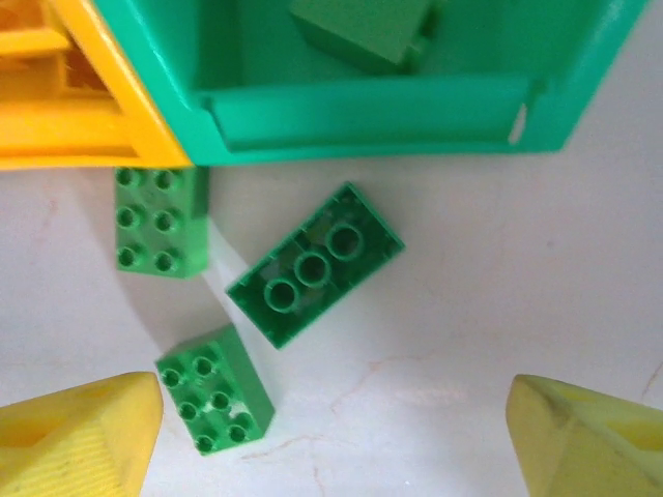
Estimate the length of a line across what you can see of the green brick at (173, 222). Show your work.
Real size ≈ 3.4 cm
Edges: (116, 222), (206, 222)
Size in the image = 206 - 116 = 90 px
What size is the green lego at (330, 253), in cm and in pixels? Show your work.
Real size ≈ 6.3 cm
Edges: (253, 323), (376, 213)
Size in the image = sqrt((376 - 253)^2 + (323 - 213)^2) = 165 px
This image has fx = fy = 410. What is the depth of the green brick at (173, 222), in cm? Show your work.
Distance from the camera = focal length * real size / size in the image = 410 * 3.4 / 90 = 15.5 cm
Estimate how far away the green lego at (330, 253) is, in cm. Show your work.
Distance from the camera = focal length * real size / size in the image = 410 * 6.3 / 165 = 15.7 cm
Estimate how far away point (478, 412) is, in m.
0.17
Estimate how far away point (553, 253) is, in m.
0.16
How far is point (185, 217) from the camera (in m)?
0.16
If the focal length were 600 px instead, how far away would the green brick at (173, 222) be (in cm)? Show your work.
Distance from the camera = focal length * real size / size in the image = 600 * 3.4 / 90 = 22.7 cm
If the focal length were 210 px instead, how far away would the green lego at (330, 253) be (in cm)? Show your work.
Distance from the camera = focal length * real size / size in the image = 210 * 6.3 / 165 = 8.0 cm
